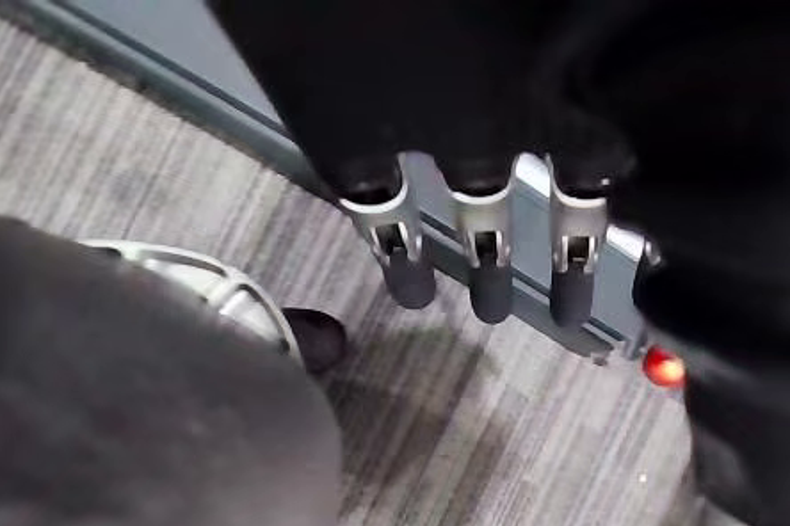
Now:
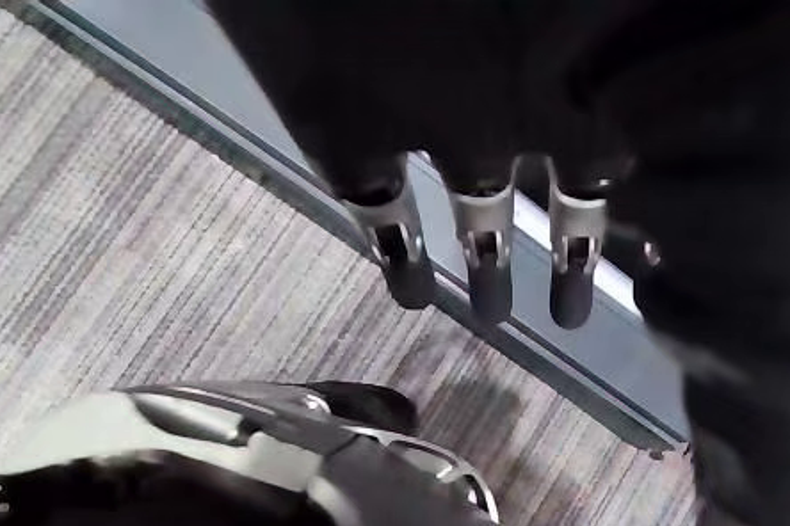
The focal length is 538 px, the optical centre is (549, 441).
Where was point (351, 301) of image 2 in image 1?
[263, 219]
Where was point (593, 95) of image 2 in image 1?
on the gripper
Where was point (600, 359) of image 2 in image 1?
[529, 259]
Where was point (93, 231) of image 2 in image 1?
out of view
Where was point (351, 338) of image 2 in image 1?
[269, 260]
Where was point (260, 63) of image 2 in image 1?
on the gripper
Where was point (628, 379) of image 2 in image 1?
hidden
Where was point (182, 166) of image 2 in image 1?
[53, 78]
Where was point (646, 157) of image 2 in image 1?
on the gripper
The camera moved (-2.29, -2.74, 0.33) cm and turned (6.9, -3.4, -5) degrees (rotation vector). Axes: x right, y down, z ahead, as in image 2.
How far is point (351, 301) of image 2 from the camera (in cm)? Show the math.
Match in image 1: (263, 219)
Lens distortion: small
Without the rotation = (263, 219) rotated by (-6.9, 3.4, 5) degrees = (330, 276)
Disparity in y = 276 - 301 = -25 px
Pixels from centre = 276 - 441 = -165 px
Depth = (focal length × move down - pixels from centre × move ahead) / disparity = (538 × (-2.74) - (-165) × 0.33) / (-25) = (-1474.12 - (-54.45)) / (-25) = -1419.67 / (-25) = 56.8 cm
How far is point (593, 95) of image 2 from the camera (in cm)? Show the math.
Match in image 1: it moves with the camera, so can't triangulate
Estimated depth ≈ 6.4 cm
